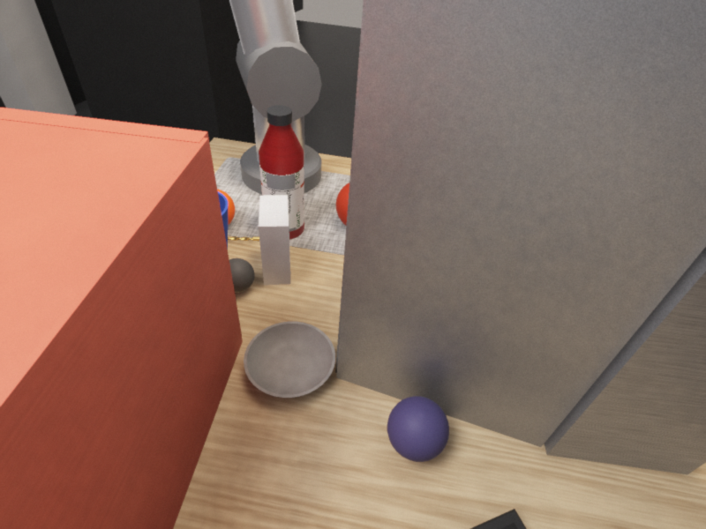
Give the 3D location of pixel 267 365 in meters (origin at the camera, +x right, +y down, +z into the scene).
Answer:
(-0.091, 0.109, 0.466)

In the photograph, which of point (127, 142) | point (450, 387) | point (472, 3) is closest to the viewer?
point (472, 3)

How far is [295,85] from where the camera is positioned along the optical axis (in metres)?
0.595

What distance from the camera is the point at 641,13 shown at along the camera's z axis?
0.192 m

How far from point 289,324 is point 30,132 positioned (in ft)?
0.947

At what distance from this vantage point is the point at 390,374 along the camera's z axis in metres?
0.428

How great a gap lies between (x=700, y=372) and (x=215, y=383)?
0.395m

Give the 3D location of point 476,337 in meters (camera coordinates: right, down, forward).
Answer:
(0.101, 0.060, 0.356)

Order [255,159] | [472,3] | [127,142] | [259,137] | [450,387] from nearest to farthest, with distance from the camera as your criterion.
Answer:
[472,3]
[127,142]
[450,387]
[259,137]
[255,159]

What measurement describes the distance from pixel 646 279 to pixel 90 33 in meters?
2.144

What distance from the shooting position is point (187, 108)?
189.4 centimetres

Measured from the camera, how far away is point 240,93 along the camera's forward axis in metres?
2.114

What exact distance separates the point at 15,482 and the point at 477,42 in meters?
0.286

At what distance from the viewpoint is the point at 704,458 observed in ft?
1.274

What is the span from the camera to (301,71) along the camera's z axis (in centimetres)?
58.5

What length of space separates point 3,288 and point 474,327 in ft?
0.992

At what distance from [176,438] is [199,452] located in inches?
2.69

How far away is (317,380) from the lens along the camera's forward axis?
1.479 ft

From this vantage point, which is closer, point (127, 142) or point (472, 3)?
point (472, 3)

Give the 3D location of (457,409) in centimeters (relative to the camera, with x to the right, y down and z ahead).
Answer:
(10.3, 14.4, 42.9)

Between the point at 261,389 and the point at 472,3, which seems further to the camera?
the point at 261,389

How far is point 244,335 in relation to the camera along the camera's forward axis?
49.8 cm

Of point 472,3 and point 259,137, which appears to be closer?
point 472,3
